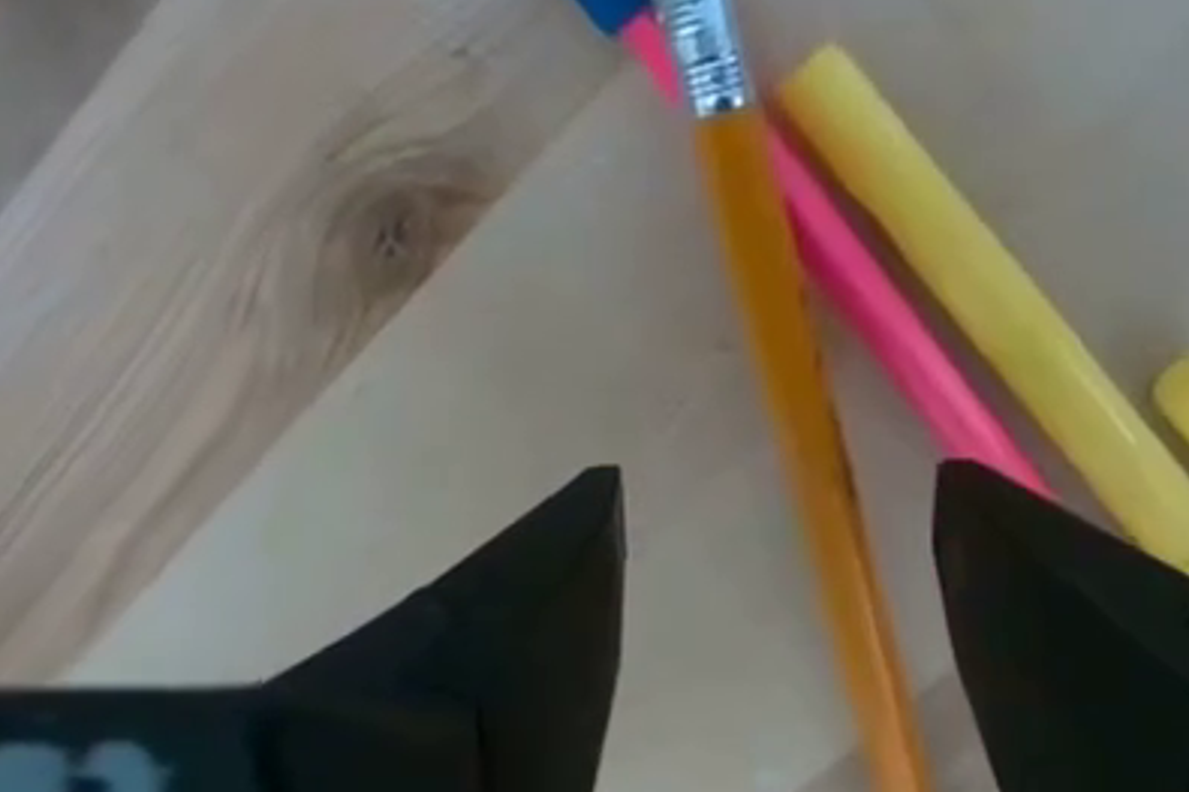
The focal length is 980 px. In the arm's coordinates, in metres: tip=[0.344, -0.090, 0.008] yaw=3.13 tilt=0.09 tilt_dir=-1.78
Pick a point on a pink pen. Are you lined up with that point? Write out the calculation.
Pink pen: at (862, 317)
Going straight down, the gripper lands at: (783, 472)
Gap right in the picture ~ 0.010 m
Gap up in the picture ~ 0.019 m
Picture right, in the arm's axes = (cos(yaw), sin(yaw)) = (cos(3.13), sin(3.13)) = (-1.000, 0.012)
Picture up, in the arm's axes = (-sin(yaw), cos(yaw)) = (-0.012, -1.000)
Move = gap right * picture right + gap up * picture up = 0.010 * (-1.000, 0.012) + 0.019 * (-0.012, -1.000) = (-0.010, -0.019) m
Target = tip + move = (0.344, -0.090) + (-0.010, -0.019) = (0.334, -0.109) m
Length of the move = sqrt((-0.010)**2 + (-0.019)**2) = 0.021 m
Lined up (within 0.02 m)? 0.021 >= 0.02, so no
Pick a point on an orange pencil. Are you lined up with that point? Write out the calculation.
Orange pencil: at (769, 305)
Going straight down, the gripper lands at: (783, 472)
Gap right in the picture ~ -0.001 m
Gap up in the picture ~ 0.021 m
Picture right, in the arm's axes = (cos(yaw), sin(yaw)) = (cos(3.13), sin(3.13)) = (-1.000, 0.012)
Picture up, in the arm's axes = (-sin(yaw), cos(yaw)) = (-0.012, -1.000)
Move = gap right * picture right + gap up * picture up = -0.001 * (-1.000, 0.012) + 0.021 * (-0.012, -1.000) = (0.001, -0.021) m
Target = tip + move = (0.344, -0.090) + (0.001, -0.021) = (0.345, -0.111) m
Length of the move = sqrt(0.001**2 + (-0.021)**2) = 0.021 m
Lined up (within 0.02 m)? 0.021 >= 0.02, so no
